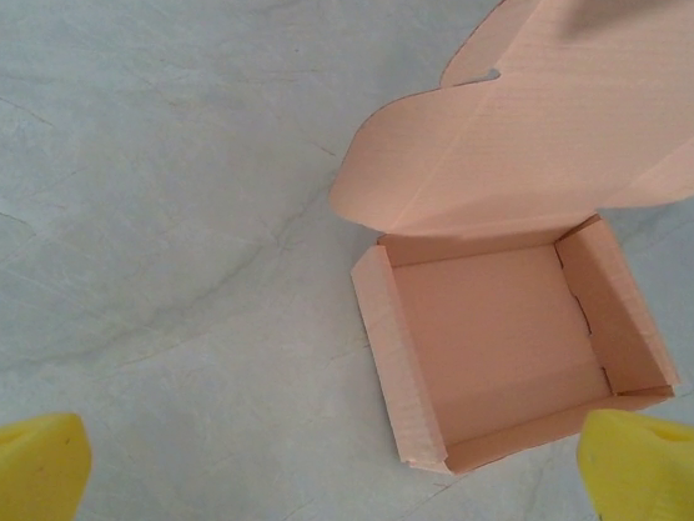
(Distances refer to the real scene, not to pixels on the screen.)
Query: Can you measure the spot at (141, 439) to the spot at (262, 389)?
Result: 57 mm
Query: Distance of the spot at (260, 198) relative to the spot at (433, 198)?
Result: 100 mm
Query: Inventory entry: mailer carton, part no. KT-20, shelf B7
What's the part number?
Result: KT-20
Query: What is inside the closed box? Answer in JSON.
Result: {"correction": "the box is open, not closed", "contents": "nothing, it is empty"}
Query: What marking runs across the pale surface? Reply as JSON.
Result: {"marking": "darker grey veins, like marble"}
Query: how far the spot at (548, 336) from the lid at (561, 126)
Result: 153 mm
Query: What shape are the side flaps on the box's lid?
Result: The side flaps have rounded, curved outer edges.
